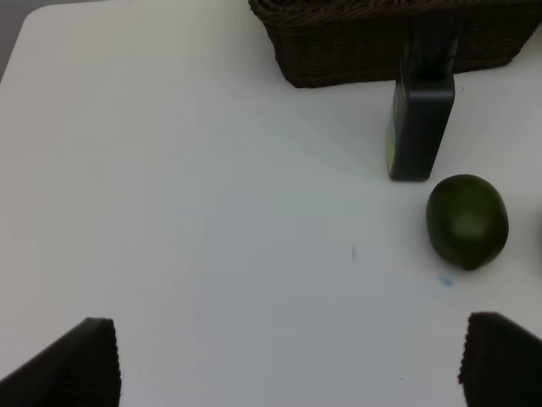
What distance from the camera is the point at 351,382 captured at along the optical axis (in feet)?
1.152

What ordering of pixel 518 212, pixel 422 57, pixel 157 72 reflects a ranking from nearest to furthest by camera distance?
pixel 422 57 < pixel 518 212 < pixel 157 72

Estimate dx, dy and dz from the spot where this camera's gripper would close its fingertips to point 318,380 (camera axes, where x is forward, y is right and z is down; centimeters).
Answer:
(22.9, 2.6, 8.8)

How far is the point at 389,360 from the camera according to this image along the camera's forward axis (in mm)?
359

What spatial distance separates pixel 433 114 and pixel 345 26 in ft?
0.406

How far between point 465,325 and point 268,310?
28.2cm

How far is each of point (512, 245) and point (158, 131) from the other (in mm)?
326

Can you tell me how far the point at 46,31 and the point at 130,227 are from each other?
0.977ft

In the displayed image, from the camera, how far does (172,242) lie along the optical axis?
1.377ft

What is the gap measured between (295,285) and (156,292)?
0.352 feet

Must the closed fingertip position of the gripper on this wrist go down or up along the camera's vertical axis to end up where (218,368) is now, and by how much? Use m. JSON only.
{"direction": "down", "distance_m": 0.083}

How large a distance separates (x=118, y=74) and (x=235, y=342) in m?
0.320

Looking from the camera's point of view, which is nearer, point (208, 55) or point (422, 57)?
point (422, 57)

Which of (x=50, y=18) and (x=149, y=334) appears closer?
(x=149, y=334)

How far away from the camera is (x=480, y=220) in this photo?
36.8 cm

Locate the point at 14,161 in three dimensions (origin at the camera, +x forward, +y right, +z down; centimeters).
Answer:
(47.5, -23.9, -4.1)

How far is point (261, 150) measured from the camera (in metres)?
0.473

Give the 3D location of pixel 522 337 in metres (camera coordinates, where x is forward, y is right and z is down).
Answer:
(0.101, 0.048, 0.026)

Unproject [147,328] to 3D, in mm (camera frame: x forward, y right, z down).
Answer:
(379, -94, 89)

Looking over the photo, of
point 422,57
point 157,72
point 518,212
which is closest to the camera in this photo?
point 422,57

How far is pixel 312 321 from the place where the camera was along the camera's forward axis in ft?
1.237

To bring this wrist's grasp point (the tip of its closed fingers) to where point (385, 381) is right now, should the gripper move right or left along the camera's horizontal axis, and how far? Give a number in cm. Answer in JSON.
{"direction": "right", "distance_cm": 7.1}

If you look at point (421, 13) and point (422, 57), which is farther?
point (421, 13)

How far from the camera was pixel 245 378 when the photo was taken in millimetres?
355

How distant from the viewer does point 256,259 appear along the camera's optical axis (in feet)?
1.339

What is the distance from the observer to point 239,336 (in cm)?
37.3

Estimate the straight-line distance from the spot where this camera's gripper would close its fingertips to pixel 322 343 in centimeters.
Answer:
25.4
